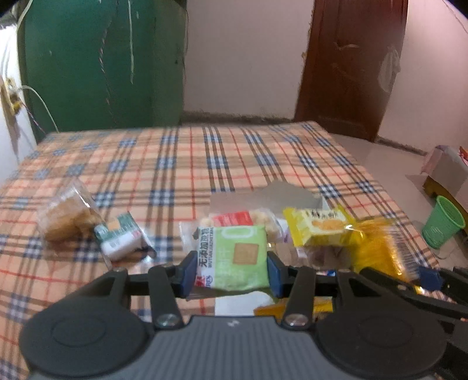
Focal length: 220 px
camera-nearest of the small green packet at column 231, row 253 and the yellow packet at column 311, row 227	the small green packet
the small green packet at column 231, row 253 span across	3.9 cm
